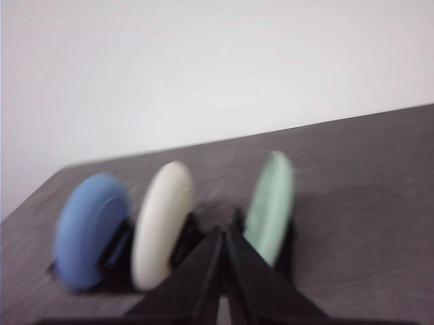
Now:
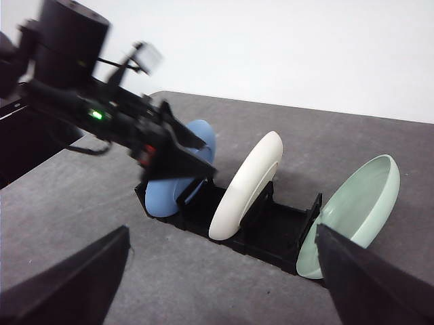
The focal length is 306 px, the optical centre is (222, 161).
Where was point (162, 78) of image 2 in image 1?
[64, 152]
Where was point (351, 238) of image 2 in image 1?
[263, 230]
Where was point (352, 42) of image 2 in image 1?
[228, 75]
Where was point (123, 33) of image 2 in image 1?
[10, 119]
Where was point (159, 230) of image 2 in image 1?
[88, 306]
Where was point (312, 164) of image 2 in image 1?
[229, 187]
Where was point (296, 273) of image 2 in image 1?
hidden
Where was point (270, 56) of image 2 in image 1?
[163, 104]
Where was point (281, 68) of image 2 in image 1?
[177, 111]
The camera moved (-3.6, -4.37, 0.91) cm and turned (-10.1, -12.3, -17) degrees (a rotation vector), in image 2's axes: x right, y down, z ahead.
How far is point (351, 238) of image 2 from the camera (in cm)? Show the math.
Match in image 1: (263, 230)
Lens distortion: small
Without the rotation = (263, 230) rotated by (10.1, 12.3, 17) degrees = (315, 196)
Disparity in y = 196 - 238 = -42 px
Pixels from centre = 196 - 161 = 35 px
Depth = (focal length × move down - pixels from centre × move ahead) / disparity = (306 × (-4.37) - 35 × 0.91) / (-42) = (-1337.22 - 31.85) / (-42) = -1369.07 / (-42) = 32.6 cm
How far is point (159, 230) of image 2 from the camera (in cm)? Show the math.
Match in image 1: (88, 306)
Lens distortion: small
Without the rotation = (88, 306) rotated by (10.1, 12.3, 17) degrees = (141, 207)
Disparity in y = 207 - 230 = -23 px
Pixels from centre = 207 - 161 = 46 px
Depth = (focal length × move down - pixels from centre × move ahead) / disparity = (306 × (-4.37) - 46 × 0.91) / (-23) = (-1337.22 - 41.86) / (-23) = -1379.08 / (-23) = 60.0 cm
